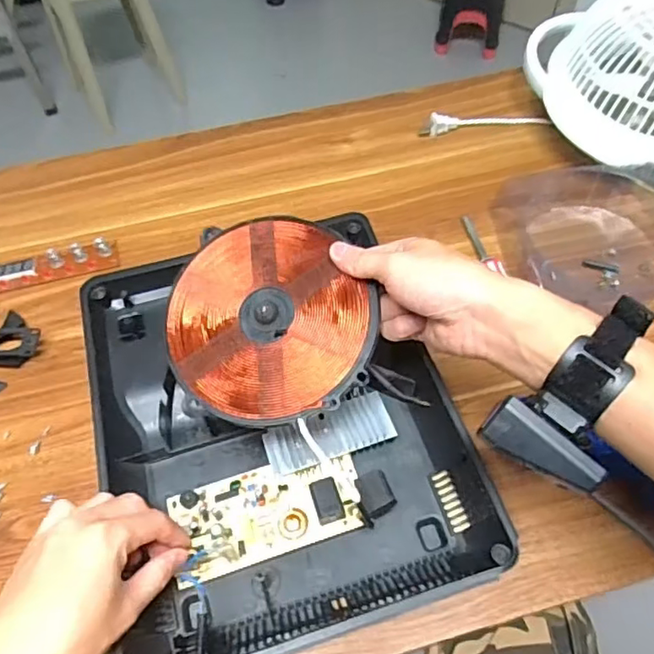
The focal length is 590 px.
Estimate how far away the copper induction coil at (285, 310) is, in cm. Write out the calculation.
Edges: (165, 322), (379, 322)
Actual size: about 15.7 cm
Size in pixels = 379 - 165 = 214 px
Distance = focal length * actual size / size in pixels = 590 * 15.7 / 214 = 43.3 cm
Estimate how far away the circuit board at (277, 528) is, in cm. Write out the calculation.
Edges: (194, 549), (358, 492)
Actual size: about 12.8 cm
Size in pixels = sqrt((358 - 194)^2 + (549 - 492)^2) = 174 px
Distance = focal length * actual size / size in pixels = 590 * 12.8 / 174 = 43.4 cm
